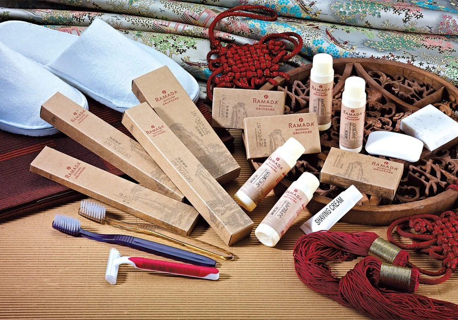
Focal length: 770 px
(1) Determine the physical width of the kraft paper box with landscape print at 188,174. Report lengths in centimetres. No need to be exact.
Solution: 3cm
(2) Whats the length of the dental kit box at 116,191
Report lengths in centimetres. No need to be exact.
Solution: 18cm
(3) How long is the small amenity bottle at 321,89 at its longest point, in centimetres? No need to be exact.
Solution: 9cm
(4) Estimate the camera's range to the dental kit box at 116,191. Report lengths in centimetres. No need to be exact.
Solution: 83cm
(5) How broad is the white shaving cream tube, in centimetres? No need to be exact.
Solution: 2cm
